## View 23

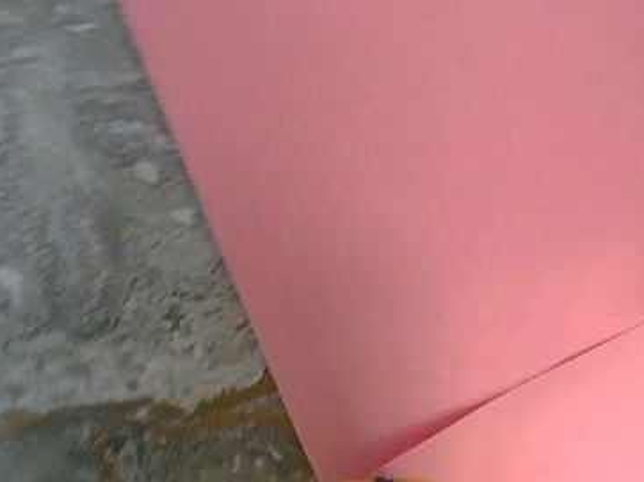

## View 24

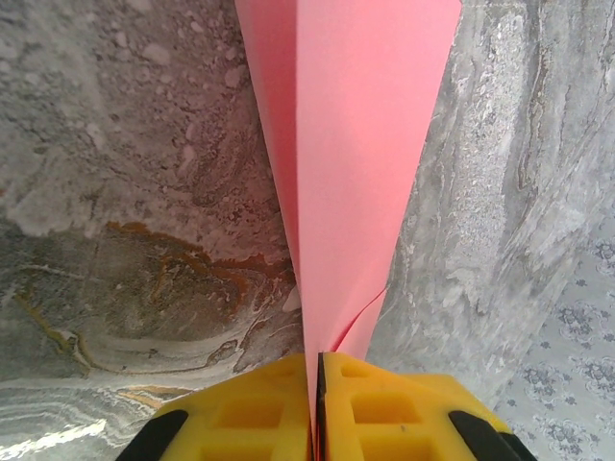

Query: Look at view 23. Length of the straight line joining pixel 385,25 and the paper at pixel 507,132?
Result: 0.022 m
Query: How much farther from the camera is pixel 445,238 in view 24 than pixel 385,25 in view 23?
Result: 0.093 m
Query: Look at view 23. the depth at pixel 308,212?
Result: 0.091 m
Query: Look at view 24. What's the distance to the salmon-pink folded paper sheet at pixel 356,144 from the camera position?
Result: 0.108 m
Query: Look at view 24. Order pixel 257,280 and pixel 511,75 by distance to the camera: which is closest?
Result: Pixel 257,280
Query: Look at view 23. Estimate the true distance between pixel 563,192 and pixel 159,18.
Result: 0.058 m
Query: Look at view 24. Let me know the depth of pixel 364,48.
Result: 0.095 m
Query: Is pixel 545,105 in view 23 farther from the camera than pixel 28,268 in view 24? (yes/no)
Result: Yes
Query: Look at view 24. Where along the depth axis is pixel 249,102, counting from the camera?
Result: 0.080 m
